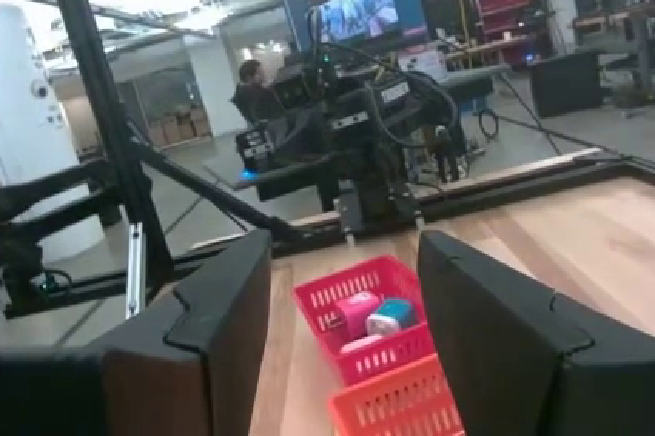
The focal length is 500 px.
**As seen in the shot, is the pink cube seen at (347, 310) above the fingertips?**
No.

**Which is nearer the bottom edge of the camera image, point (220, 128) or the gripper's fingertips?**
The gripper's fingertips.

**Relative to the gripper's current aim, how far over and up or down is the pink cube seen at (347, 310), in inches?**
1.4 inches right / 10.0 inches down.

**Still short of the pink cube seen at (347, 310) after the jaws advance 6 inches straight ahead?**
Yes.

